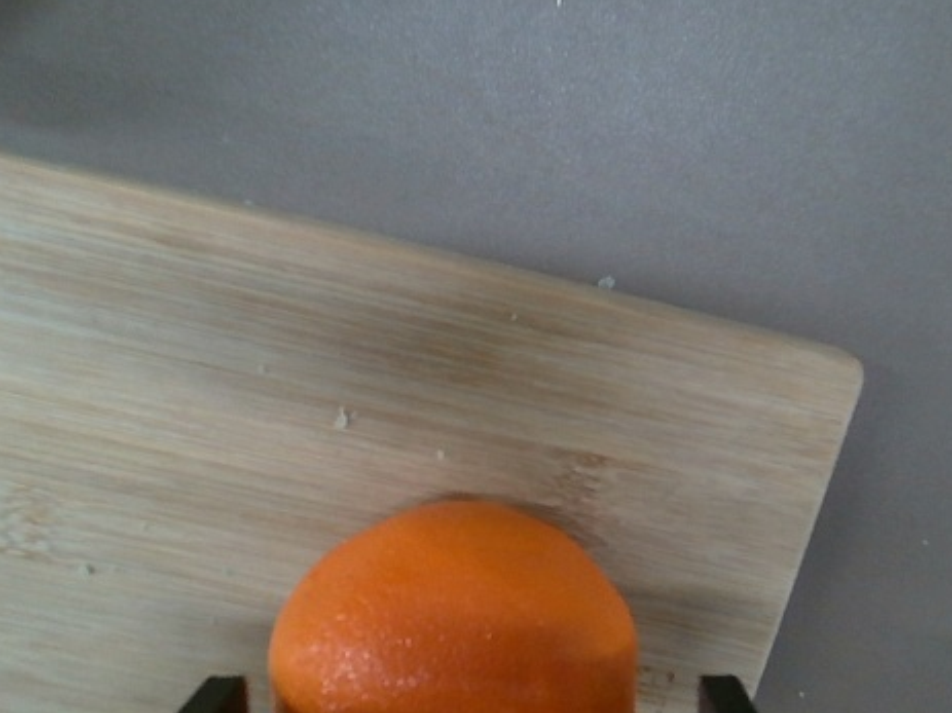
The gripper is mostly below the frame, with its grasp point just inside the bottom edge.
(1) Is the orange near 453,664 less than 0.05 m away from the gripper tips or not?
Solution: Yes
